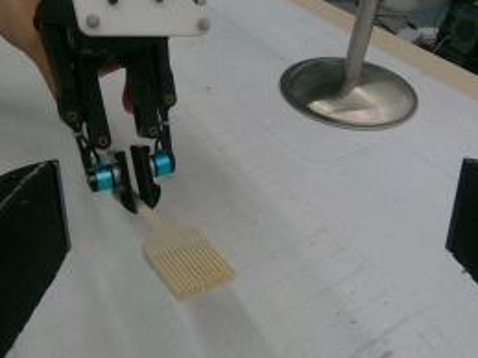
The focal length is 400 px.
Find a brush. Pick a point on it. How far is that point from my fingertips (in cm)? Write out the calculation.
Where the fingertips would meet: pixel (246, 181), depth ≈ 11.2 cm
Brush: pixel (185, 261), depth ≈ 19.8 cm
Forward = object depth - fingertip depth = 19.8 - 11.2 = 8.6 cm
Right of the fingertips ≈ -2.3 cm
Down from the fingertips ≈ 4.4 cm
Straight-line distance = √(forward² + right² + down²) = √(8.6² + (-2.3)² + 4.4²) = 9.9 cm
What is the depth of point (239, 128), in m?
0.386
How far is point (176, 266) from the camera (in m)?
0.195
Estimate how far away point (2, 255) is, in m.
0.067
